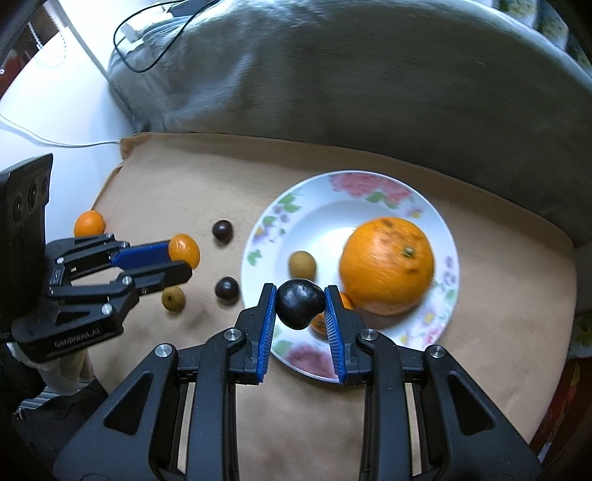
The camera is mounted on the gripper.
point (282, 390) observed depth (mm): 166
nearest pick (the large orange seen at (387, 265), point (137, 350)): large orange seen at (387, 265)
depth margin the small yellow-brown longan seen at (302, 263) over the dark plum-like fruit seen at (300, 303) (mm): 77
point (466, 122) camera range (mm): 130
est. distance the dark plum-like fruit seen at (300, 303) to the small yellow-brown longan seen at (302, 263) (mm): 78
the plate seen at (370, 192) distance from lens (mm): 199
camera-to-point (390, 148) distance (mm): 203
